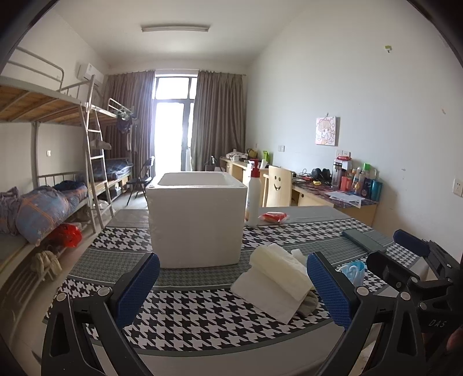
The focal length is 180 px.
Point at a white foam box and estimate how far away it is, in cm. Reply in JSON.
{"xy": [197, 219], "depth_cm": 29.6}
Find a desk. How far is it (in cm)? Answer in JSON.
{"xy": [184, 315], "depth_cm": 21.5}
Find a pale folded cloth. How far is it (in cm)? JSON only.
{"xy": [278, 274], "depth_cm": 25.5}
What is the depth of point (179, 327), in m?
0.193
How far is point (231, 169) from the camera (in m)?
2.886
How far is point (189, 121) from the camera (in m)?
3.605
